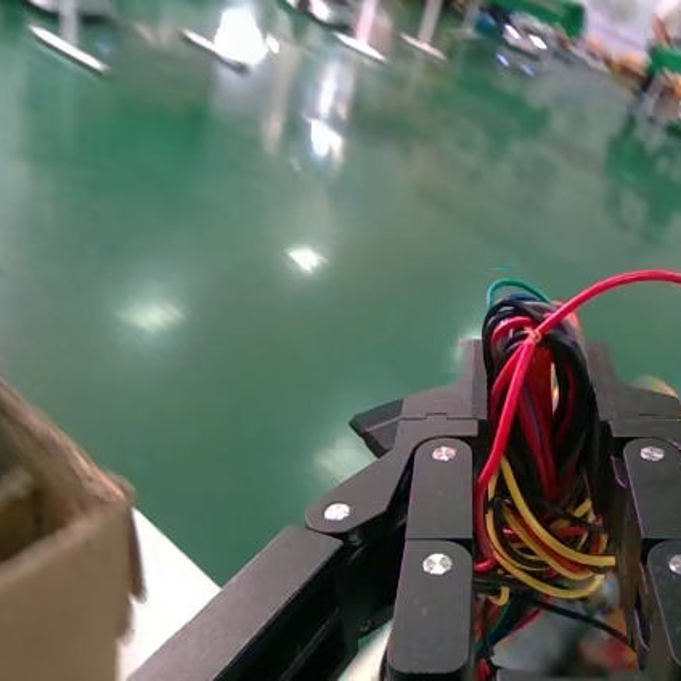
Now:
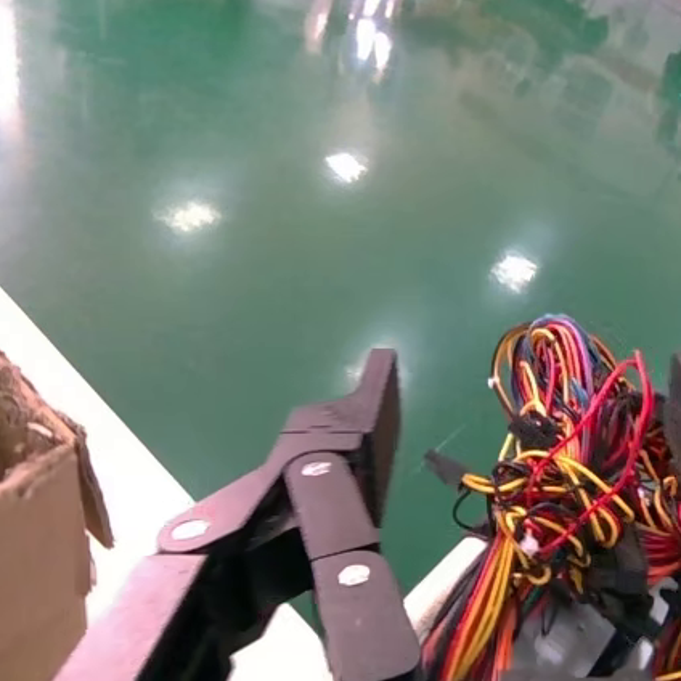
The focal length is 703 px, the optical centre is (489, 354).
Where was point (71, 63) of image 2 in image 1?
[35, 176]
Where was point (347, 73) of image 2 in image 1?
[304, 170]
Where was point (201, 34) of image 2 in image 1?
[165, 143]
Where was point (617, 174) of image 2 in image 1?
[569, 250]
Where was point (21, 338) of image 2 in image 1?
hidden
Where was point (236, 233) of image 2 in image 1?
[203, 328]
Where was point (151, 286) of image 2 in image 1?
[128, 384]
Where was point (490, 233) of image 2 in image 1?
[453, 313]
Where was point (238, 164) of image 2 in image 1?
[207, 262]
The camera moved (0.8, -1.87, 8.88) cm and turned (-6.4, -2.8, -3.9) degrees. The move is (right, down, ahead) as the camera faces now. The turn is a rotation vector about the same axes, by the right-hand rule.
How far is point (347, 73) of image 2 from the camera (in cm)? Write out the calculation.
Same point in image 1: (304, 170)
Lens distortion: small
With the camera's turn undone = (304, 170) rotated by (6.4, 2.8, 3.9) degrees = (350, 74)
Shift in x = 350 - 347 = 3 px, too small to triangulate
Depth ≈ 335.2 cm
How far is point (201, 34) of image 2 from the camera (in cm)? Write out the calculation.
Same point in image 1: (165, 143)
Lens distortion: small
With the camera's turn undone = (165, 143) rotated by (6.4, 2.8, 3.9) degrees = (211, 38)
Shift in x = 211 - 201 = 10 px
Pixels from centre = 211 - 489 = -278 px
Depth = (focal length × move right - pixels from centre × move ahead) / shift = (703 × 0.8 - (-278) × 8.88) / 10 = (562.4 - (-2468.64)) / 10 = 3031.04 / 10 = 303.1 cm
